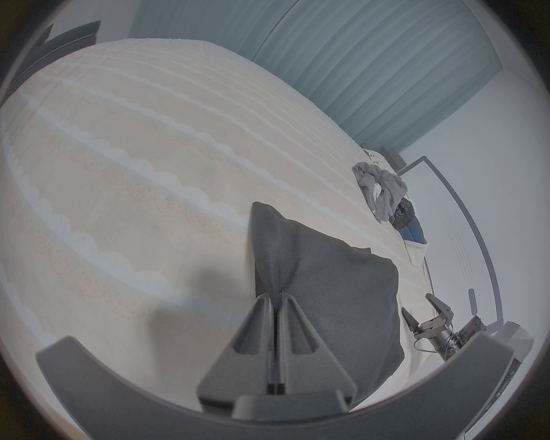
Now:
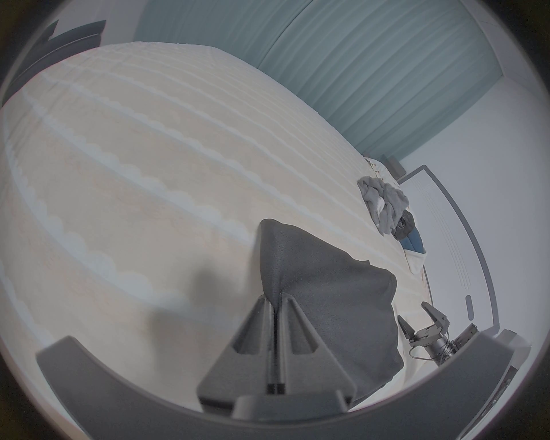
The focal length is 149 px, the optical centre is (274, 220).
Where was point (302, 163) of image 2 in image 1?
[286, 142]
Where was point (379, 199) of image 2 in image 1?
[375, 185]
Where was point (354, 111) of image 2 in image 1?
[351, 102]
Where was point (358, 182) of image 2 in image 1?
[353, 168]
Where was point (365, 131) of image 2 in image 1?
[362, 123]
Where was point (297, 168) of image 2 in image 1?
[279, 146]
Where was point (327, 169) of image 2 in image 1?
[317, 151]
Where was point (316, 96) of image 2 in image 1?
[312, 88]
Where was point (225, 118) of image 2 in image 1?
[203, 98]
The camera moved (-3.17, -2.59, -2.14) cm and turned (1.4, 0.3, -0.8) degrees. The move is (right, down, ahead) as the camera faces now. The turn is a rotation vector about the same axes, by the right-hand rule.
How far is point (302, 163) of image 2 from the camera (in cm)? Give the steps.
Match in image 1: (286, 142)
Lens distortion: too large to triangulate
Estimated depth ~ 28.4 cm
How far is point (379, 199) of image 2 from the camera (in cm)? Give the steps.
Match in image 1: (375, 185)
Lens distortion: too large to triangulate
Estimated depth ~ 42.4 cm
